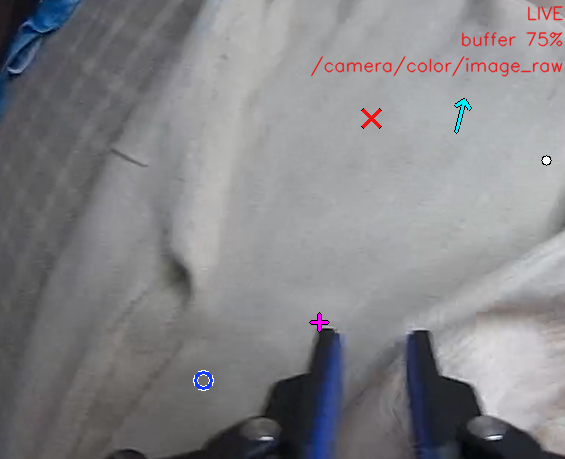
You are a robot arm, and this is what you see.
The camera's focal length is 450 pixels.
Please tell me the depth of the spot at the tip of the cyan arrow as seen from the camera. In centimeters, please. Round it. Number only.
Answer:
18
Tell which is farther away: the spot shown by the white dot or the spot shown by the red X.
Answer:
spot shown by the red X
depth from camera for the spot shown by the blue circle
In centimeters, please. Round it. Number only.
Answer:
21
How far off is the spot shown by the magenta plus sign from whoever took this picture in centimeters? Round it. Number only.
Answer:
19
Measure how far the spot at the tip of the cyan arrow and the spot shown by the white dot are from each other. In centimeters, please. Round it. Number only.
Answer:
5
